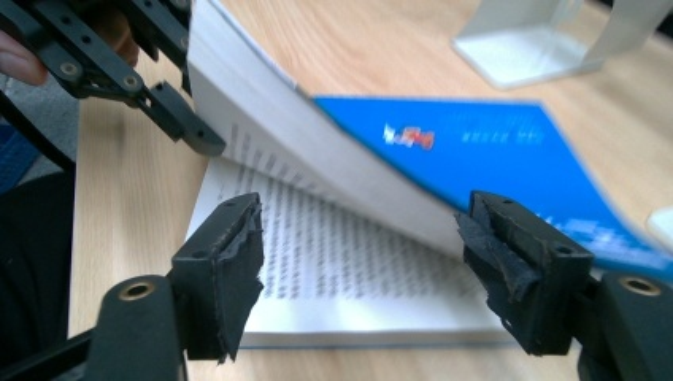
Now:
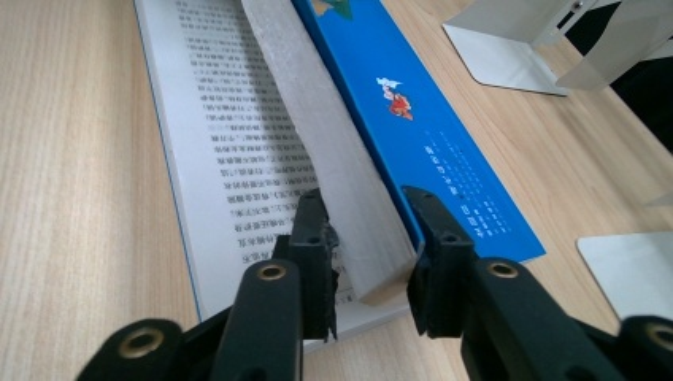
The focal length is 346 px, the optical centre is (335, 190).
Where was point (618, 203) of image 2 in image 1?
out of view
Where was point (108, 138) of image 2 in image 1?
hidden
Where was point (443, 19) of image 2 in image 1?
[451, 36]
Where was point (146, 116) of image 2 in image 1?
hidden
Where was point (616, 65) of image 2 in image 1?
[643, 25]
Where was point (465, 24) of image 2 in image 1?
[475, 32]
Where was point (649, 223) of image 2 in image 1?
out of view
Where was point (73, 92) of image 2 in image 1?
[176, 214]
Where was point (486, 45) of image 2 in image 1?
[500, 47]
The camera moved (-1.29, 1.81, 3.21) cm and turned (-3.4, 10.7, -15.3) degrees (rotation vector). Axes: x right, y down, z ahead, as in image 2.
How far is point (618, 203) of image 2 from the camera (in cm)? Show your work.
Match in image 1: out of view, so can't triangulate
Depth by eye ~ 28.6 cm
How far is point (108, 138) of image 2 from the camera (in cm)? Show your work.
Match in image 1: hidden, so can't triangulate
Depth by eye ~ 16.2 cm
